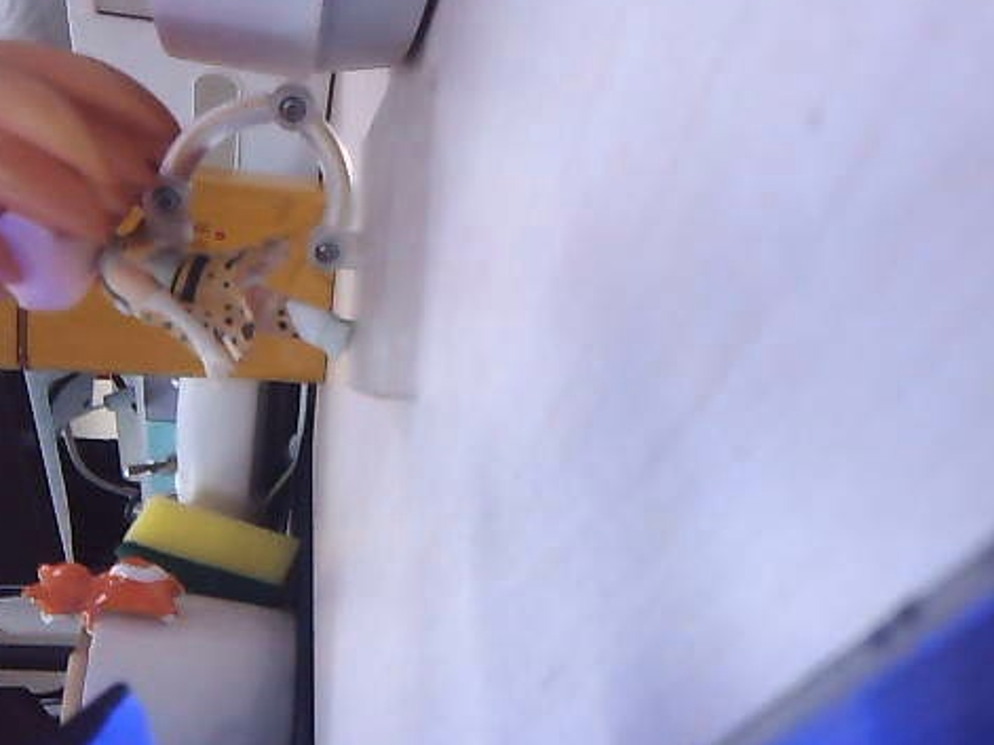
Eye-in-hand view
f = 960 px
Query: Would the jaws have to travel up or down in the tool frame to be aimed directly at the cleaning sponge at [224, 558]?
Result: It's down in the gripper's frame.
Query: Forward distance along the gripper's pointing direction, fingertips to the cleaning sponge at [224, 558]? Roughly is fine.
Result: Roughly 9 inches ahead of the tips.
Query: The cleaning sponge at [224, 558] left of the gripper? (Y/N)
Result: Y
